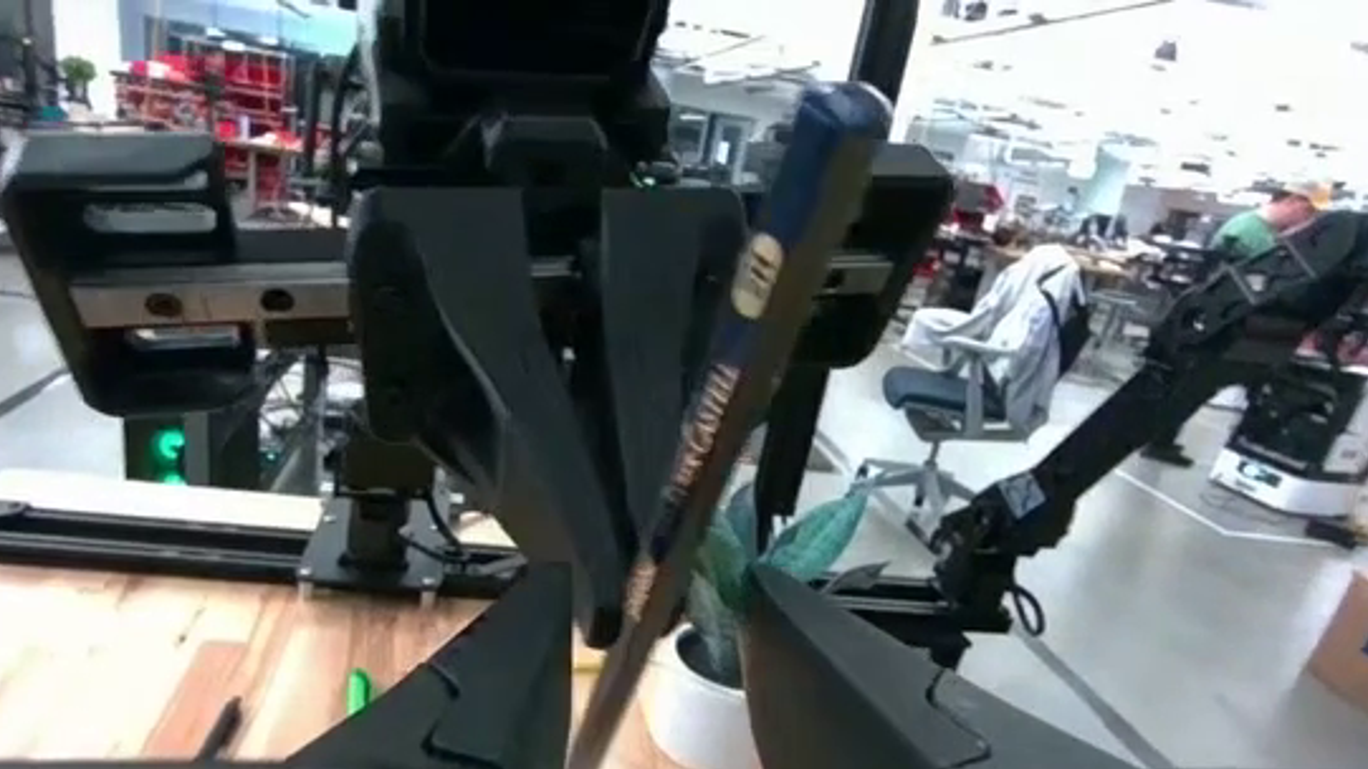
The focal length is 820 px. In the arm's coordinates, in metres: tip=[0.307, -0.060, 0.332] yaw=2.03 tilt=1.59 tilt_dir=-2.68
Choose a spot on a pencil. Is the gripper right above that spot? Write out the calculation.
Pencil: pixel (754, 330)
Where the gripper would land: (670, 605)
Error right in the image: about -0.001 m
Error up in the image: about -0.025 m (measured parallel to the ground, though from here the point appears above the landing spot)
Image right, in the arm's axes = (cos(yaw), sin(yaw)) = (cos(2.03), sin(2.03)) = (-0.443, 0.896)
Image up, in the arm's axes = (-sin(yaw), cos(yaw)) = (-0.896, -0.443)
Move = error right * image right + error up * image up = -0.001 * (-0.443, 0.896) + (-0.025) * (-0.896, -0.443) = (0.023, 0.010) m
New position = tip + move = (0.307, -0.060) + (0.023, 0.010) = (0.330, -0.050) m
Distance to move = sqrt(0.023^2 + 0.010^2) = 0.025 m
Lined up (within 0.02 m)? 0.025 >= 0.02, so no
